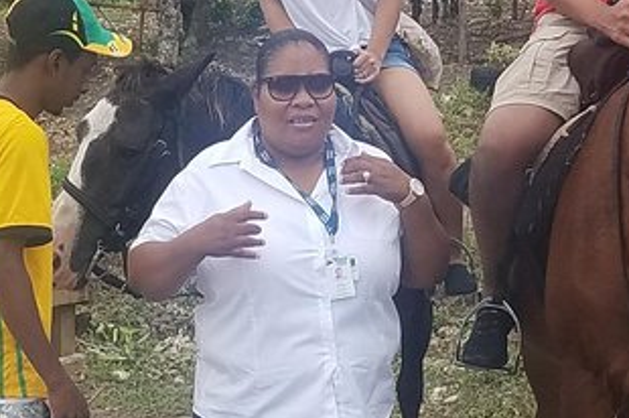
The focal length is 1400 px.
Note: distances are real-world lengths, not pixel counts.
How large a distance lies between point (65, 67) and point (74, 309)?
264 centimetres

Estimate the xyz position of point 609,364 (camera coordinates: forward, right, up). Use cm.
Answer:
(397, 84, -44)

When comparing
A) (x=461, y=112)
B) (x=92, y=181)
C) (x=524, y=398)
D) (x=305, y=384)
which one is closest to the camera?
(x=305, y=384)

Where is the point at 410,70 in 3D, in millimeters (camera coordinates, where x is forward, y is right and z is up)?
(5202, 361, 520)

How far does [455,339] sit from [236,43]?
29.4ft

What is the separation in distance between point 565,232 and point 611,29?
0.61 m

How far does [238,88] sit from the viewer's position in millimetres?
5221

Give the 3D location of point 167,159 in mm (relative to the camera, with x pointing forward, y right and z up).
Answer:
(5082, -535, 181)

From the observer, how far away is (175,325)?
8.02 metres

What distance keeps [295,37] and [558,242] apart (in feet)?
4.00

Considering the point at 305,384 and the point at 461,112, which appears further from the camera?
the point at 461,112

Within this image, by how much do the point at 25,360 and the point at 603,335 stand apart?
5.23ft

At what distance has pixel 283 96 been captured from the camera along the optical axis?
3.26 meters

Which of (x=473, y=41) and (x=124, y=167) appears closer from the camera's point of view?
(x=124, y=167)

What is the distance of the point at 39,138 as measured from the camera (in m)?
3.47

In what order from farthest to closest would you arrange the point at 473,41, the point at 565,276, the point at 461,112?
the point at 473,41 > the point at 461,112 > the point at 565,276

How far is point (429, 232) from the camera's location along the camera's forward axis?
344 centimetres

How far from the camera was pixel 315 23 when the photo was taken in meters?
5.12

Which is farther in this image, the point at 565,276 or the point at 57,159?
the point at 57,159

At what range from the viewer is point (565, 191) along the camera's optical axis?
162 inches

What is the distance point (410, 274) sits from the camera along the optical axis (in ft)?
11.5

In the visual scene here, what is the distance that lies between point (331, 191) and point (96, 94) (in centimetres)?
1229

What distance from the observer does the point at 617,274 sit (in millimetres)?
3864
